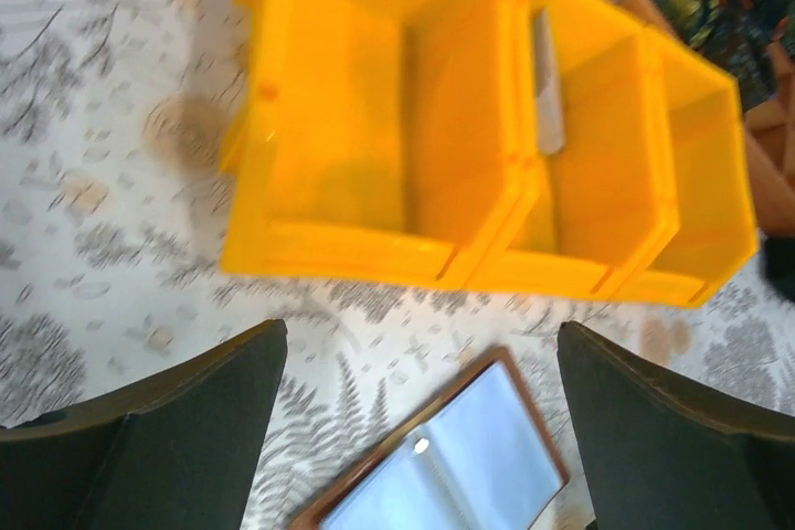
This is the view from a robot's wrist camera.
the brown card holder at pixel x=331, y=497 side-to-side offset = Left 0.044 metres.
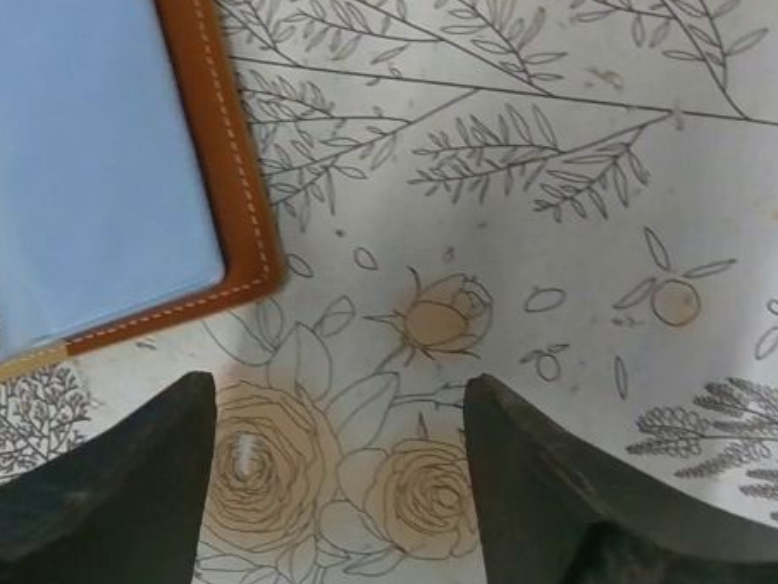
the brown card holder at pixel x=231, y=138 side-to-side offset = Left 0.025 metres.
